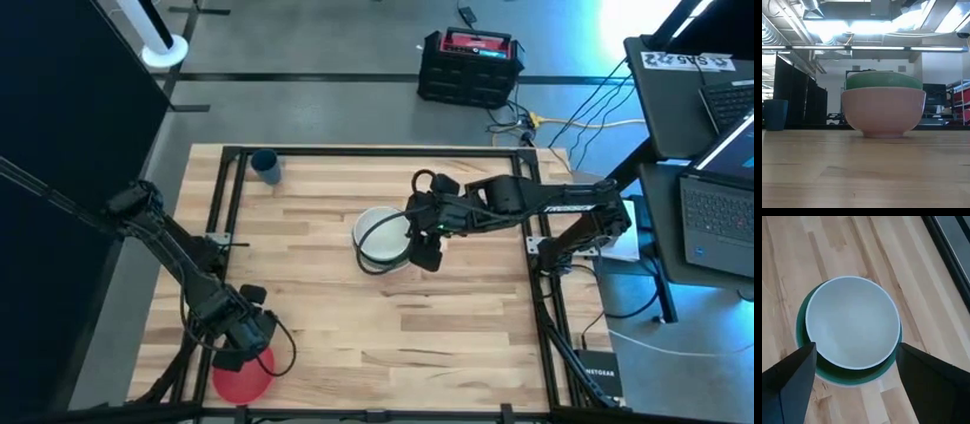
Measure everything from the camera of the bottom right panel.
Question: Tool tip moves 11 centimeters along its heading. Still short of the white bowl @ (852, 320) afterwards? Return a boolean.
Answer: True

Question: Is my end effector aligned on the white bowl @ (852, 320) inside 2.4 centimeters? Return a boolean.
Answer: False

